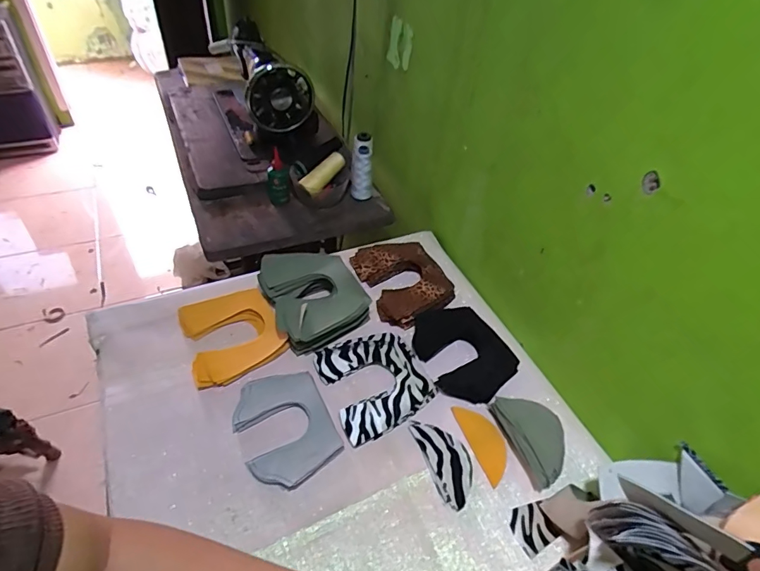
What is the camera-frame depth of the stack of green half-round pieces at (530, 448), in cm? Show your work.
Edge pixels: (496, 396), (549, 487)
Physical size across the view ≈ 13.9 cm
Size in the image = √((549 − 496)² + (487 − 396)²) = 105 px
Focal length ≈ 460 px
Distance from the camera = focal length × physical size / size in the image = 460 × 13.9 / 105 = 60.9 cm
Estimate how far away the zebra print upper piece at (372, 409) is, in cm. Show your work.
Edge pixels: (348, 339), (390, 430)
Physical size across the view ≈ 14.6 cm
Size in the image = √((390 − 348)² + (430 − 339)²) = 100 px
Distance from the camera = focal length × physical size / size in the image = 460 × 14.6 / 100 = 67.2 cm
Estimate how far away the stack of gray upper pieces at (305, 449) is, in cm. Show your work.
Edge pixels: (248, 381), (298, 487)
Physical size across the view ≈ 15.3 cm
Size in the image = √((298 − 248)² + (487 − 381)²) = 117 px
Distance from the camera = focal length × physical size / size in the image = 460 × 15.3 / 117 = 60.2 cm
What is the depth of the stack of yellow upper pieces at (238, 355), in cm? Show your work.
Edge pixels: (191, 370), (288, 343)
Physical size across the view ≈ 15.5 cm
Size in the image = √((288 − 191)² + (370 − 343)²) = 101 px
Distance from the camera = focal length × physical size / size in the image = 460 × 15.5 / 101 = 70.6 cm
